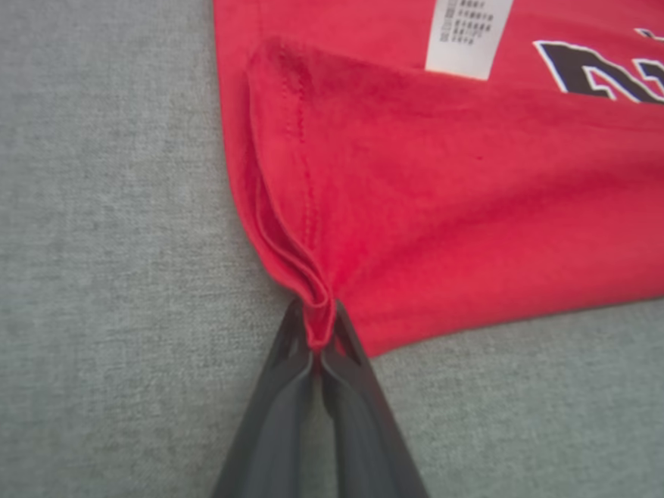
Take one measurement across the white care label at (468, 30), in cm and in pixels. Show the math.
Real span ≈ 2.2 cm
Edge pixels: (432, 25), (501, 36)
Span in pixels = √((501 − 432)² + (36 − 25)²) = 70 px
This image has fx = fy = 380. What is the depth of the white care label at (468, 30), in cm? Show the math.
Depth = focal length × real span ÷ span in pixels = 380 × 2.2 ÷ 70 = 11.9 cm
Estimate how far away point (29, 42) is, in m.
0.128
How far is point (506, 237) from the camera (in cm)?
11.6
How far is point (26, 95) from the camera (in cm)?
11.7
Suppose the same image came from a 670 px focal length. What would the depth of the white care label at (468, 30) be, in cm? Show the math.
Depth = focal length × real span ÷ span in pixels = 670 × 2.2 ÷ 70 = 21.1 cm
